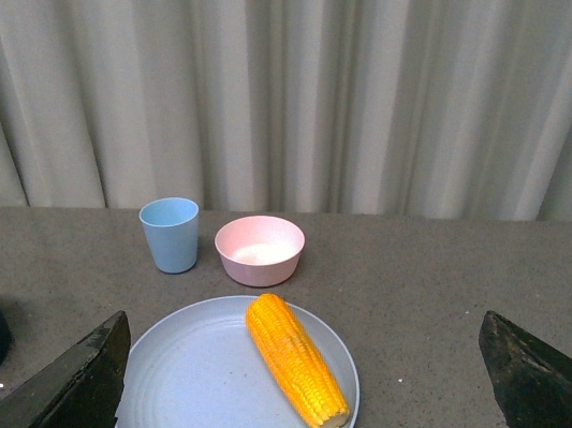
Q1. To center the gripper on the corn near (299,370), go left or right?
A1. Right.

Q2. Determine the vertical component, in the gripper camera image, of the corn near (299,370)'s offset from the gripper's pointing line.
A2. 231 mm down.

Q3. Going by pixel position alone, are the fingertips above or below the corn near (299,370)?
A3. Above.

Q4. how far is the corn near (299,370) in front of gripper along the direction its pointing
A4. Roughly 188 mm.

